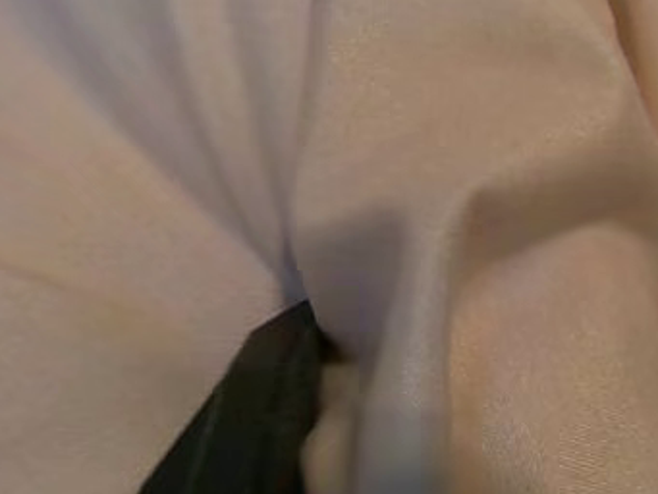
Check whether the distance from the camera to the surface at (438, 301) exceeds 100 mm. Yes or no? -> no
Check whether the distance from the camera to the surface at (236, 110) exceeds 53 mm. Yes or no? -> yes
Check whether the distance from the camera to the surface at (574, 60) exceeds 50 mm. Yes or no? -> yes
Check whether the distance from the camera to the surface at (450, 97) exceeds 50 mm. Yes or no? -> yes
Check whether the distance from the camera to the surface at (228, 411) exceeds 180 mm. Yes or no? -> no
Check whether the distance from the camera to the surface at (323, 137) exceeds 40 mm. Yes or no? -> yes
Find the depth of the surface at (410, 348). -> around 75 mm
